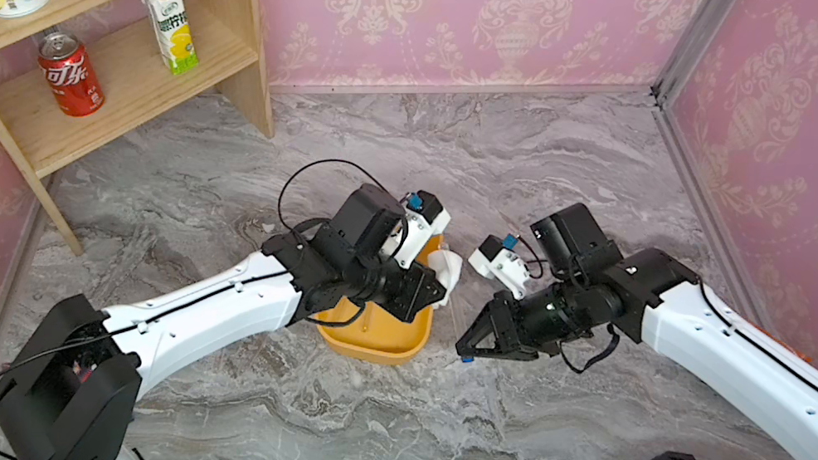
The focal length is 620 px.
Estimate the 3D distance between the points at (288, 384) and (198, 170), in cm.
42.2
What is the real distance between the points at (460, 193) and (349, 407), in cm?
40.7
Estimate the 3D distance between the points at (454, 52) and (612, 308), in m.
0.703
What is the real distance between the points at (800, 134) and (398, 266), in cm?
68.0
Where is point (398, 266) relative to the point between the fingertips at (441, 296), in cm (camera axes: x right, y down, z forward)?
-6.3, -5.4, -7.5
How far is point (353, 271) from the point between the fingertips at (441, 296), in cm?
18.2
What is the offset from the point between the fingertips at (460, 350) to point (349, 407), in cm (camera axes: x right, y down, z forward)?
-13.6, 10.8, 9.0
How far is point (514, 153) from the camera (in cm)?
113.7
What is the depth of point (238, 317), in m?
0.534
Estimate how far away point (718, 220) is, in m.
1.095
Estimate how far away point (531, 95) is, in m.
1.222
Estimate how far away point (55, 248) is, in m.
1.009
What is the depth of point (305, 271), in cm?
59.7
